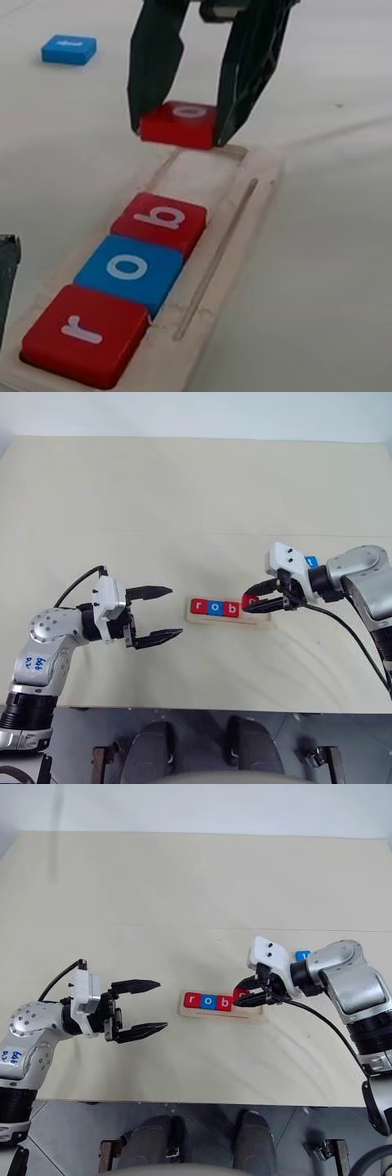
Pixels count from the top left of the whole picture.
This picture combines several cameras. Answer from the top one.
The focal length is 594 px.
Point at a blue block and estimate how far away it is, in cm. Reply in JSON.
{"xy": [69, 48], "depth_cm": 40.2}
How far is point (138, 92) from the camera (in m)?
0.235
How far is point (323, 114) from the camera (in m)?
0.350
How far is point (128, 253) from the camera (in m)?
0.218
